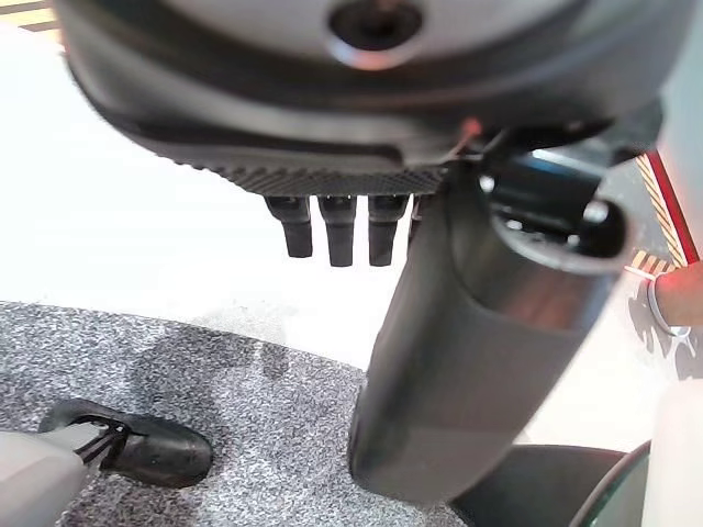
[INFO] Euclidean the spot at (313, 373)–the spot at (571, 312) (cm): 51
[INFO] the spot at (549, 181) or the spot at (327, 416) farther away: spot at (327, 416)
[INFO] true distance the spot at (327, 416) to the spot at (342, 381) (cm): 6
[INFO] lens-to-spot at (571, 312) distance (cm): 5
[INFO] lens-to-spot at (553, 272) distance (cm): 5
[INFO] range to the spot at (313, 373) (cm): 52
[INFO] more distant of the spot at (342, 381) / the spot at (389, 392): spot at (342, 381)
